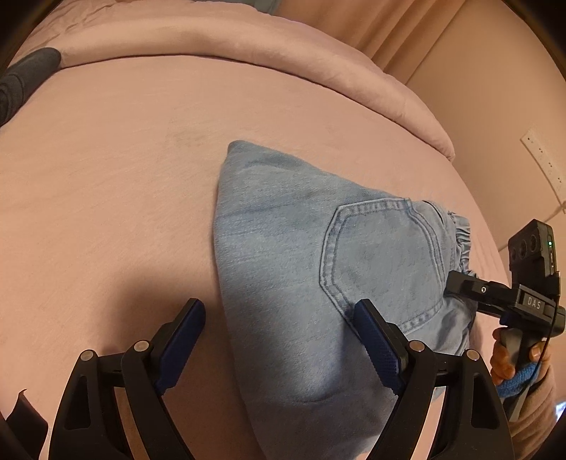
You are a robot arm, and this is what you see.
<question>What distance separates the spot at pixel x=397, y=166 from the camera? Tell me briefly.</question>
<answer>31.3 cm or so.</answer>
<question>Depth reading at the spot at pixel x=342, y=270? Tell me briefly.</question>
<answer>Maybe 12.1 cm.</answer>
<question>how far away is the spot at pixel x=207, y=270 from the camera in this shot
Tell me briefly.</question>
<answer>Close to 11.9 cm.</answer>
<question>What is the depth value of the spot at pixel x=178, y=184? Tell me briefly.</question>
<answer>I'd estimate 13.9 cm.</answer>
<question>what is distance of the spot at pixel x=184, y=345 to the camera
Tell me briefly.</question>
<answer>7.9 cm from the camera.</answer>
<question>Distance between the spot at pixel x=184, y=345 and the spot at pixel x=120, y=216 please
Tell me briefly.</question>
<answer>My estimate is 9.0 cm.</answer>
